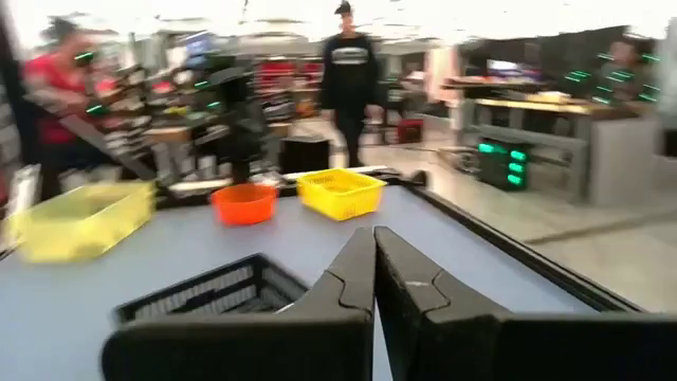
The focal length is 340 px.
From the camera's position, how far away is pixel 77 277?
464 mm

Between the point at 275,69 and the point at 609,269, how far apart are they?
12.116ft

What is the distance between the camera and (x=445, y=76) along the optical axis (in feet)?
14.43

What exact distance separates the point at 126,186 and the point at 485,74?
13.833 feet

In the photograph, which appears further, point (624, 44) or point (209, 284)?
point (624, 44)

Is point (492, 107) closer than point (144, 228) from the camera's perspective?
No

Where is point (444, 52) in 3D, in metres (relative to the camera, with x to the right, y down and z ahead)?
(1.369, -1.744, 4.351)

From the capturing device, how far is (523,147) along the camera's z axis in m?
3.37

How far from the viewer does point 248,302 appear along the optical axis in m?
0.39

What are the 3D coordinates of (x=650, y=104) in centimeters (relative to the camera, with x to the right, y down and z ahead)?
(287.5, -78.8, 313.8)

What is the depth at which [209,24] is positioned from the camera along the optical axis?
3904mm

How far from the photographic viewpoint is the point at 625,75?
10.264ft

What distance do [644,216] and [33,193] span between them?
3778 millimetres

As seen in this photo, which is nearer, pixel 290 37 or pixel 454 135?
pixel 290 37

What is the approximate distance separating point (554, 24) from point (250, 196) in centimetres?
430.4

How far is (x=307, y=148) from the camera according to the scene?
2756 millimetres

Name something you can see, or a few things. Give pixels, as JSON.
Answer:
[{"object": "person", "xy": [347, 73]}]

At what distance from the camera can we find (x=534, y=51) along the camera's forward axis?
3.57 meters
